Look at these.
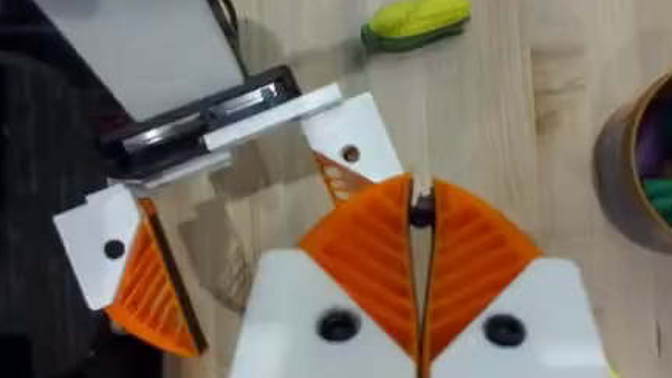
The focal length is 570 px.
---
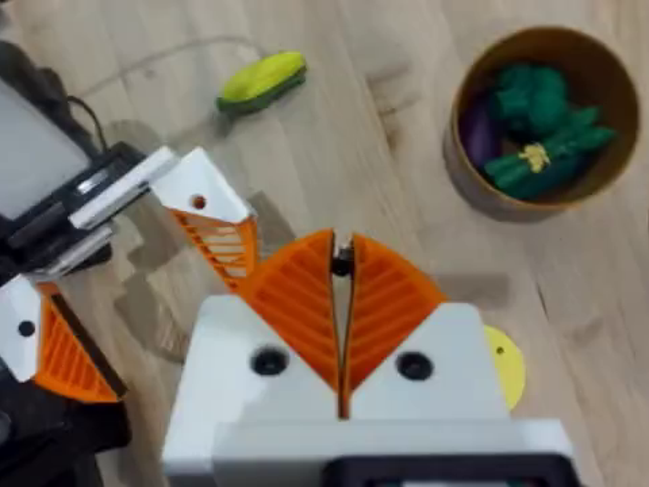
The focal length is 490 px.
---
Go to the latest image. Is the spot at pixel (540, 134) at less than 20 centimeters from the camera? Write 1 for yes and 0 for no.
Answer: 0
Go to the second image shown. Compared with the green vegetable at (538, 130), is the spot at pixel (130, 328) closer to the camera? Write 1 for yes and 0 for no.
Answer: 0
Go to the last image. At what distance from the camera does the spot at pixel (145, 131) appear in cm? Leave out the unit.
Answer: 49.2
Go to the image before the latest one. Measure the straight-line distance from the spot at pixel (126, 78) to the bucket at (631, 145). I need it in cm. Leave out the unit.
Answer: 30.7
